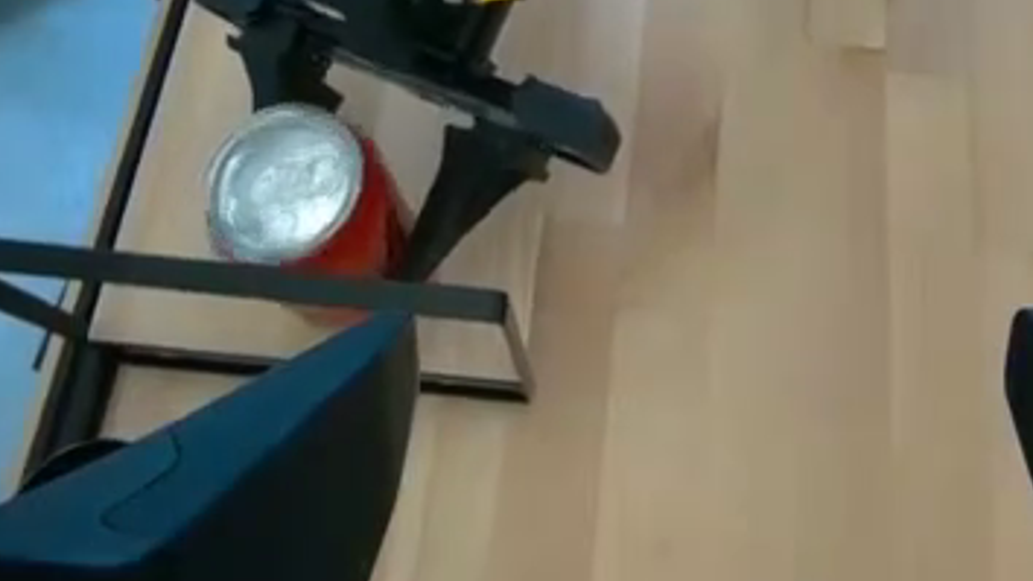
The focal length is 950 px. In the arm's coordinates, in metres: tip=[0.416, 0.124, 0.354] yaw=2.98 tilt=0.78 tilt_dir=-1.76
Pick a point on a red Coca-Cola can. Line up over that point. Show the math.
Red Coca-Cola can: pixel (304, 214)
Going straight down, the gripper lands at: (618, 552)
Error right in the picture ≈ -0.111 m
Error up in the picture ≈ 0.096 m
Picture right, in the arm's axes = (cos(yaw), sin(yaw)) = (cos(2.98), sin(2.98)) = (-0.987, 0.161)
Picture up, in the arm's axes = (-sin(yaw), cos(yaw)) = (-0.161, -0.987)
Move = error right * picture right + error up * picture up = -0.111 * (-0.987, 0.161) + 0.096 * (-0.161, -0.987) = (0.094, -0.113) m
New position = tip + move = (0.416, 0.124) + (0.094, -0.113) = (0.510, 0.011) m
Length of the move = sqrt(0.094^2 + (-0.113)^2) = 0.147 m
Lined up before the move (within 0.02 m)? 0.147 >= 0.02, so no
